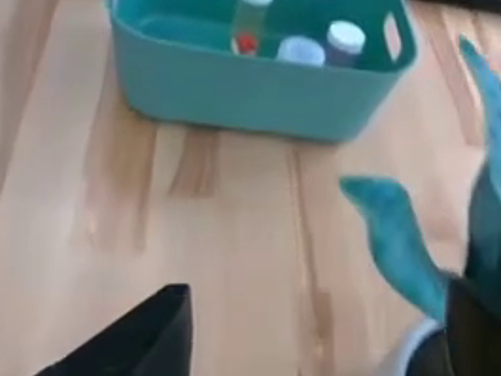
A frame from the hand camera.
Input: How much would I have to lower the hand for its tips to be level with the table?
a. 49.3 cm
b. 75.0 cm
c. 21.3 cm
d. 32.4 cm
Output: c
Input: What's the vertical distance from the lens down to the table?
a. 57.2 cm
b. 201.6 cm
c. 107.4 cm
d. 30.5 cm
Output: d
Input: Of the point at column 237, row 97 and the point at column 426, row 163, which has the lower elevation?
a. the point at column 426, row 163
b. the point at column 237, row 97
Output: a
